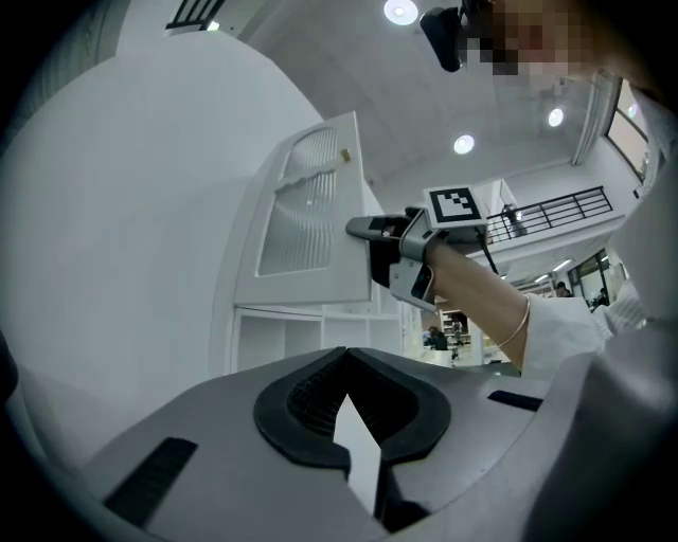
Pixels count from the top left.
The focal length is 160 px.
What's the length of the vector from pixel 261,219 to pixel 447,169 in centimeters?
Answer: 498.1
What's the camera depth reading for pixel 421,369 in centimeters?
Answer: 7.3
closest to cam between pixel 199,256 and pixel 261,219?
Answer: pixel 261,219
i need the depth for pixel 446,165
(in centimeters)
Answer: 332.5
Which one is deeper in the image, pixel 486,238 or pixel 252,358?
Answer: pixel 252,358
